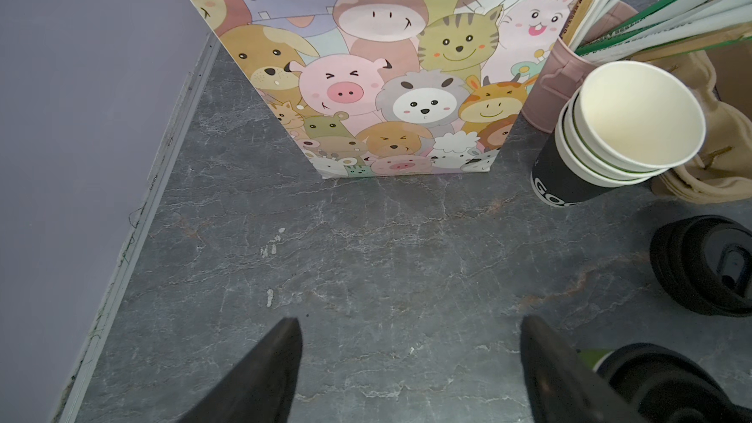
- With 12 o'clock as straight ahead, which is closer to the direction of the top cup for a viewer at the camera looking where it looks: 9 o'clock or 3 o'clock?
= 3 o'clock
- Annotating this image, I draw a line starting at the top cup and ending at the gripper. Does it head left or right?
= left
